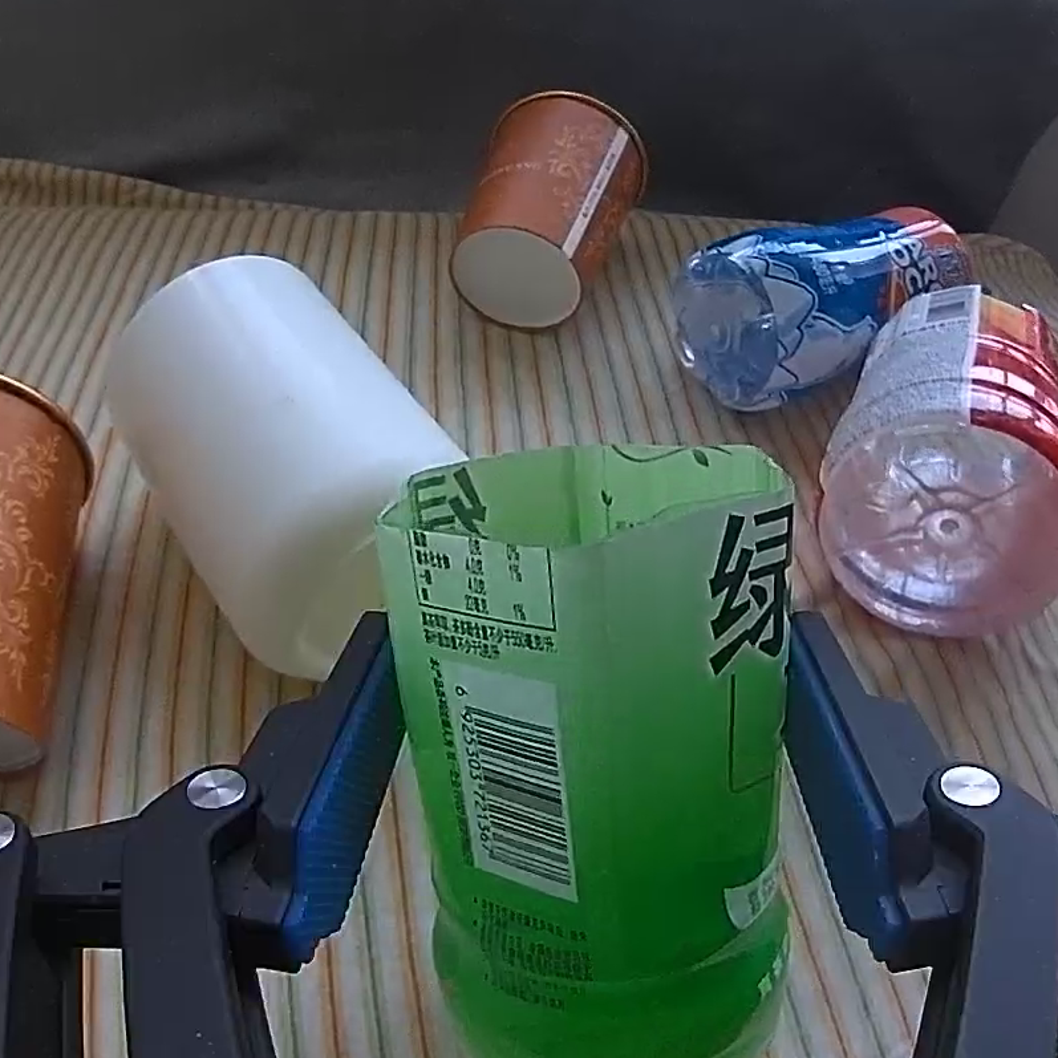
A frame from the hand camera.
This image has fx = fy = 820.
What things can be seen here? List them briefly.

Paper cups, a white cylindrical container, plastic bottle pieces, striped cloth, gripper jaws

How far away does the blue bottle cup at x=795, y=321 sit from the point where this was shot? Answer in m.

Roughly 0.267 metres.

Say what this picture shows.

A gripper's two jaws are at a green cut plastic bottle, with several cups and other bottle pieces lying on a striped cloth behind it.

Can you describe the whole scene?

A green cut bottle with a barcode and Chinese text stands between two dark gripper jaws with blue pads. Around it on a striped cloth are two orange-brown patterned paper cups, a white cylinder lying on its side, and two clear-bottomed plastic bottle pieces, one with a blue label and one with a red label. A dark grey surface fills the background.

